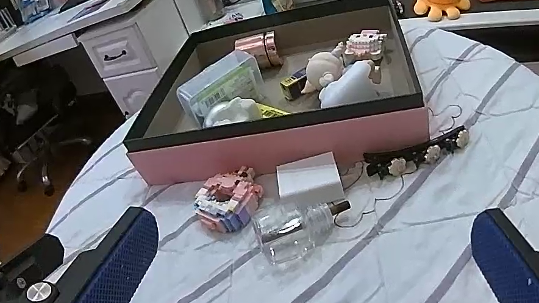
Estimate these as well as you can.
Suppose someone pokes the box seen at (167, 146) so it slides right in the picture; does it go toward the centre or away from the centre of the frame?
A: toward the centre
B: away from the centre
A
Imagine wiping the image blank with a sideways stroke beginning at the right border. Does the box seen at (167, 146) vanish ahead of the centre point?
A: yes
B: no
B
